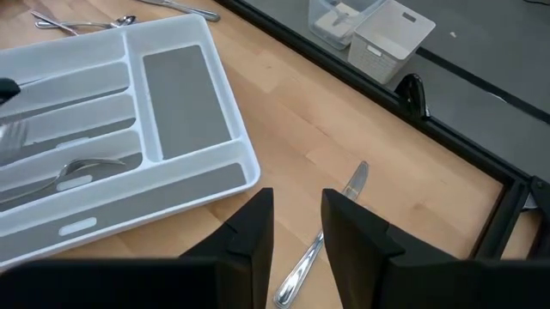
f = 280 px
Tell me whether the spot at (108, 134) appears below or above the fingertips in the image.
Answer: Above
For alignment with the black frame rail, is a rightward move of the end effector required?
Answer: Yep
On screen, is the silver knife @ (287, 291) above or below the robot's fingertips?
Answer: Below
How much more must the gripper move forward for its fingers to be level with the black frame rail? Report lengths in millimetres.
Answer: 238 mm
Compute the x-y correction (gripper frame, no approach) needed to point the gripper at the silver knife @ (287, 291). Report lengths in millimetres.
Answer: 5 mm right, 200 mm down
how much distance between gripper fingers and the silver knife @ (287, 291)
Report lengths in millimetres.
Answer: 248 mm
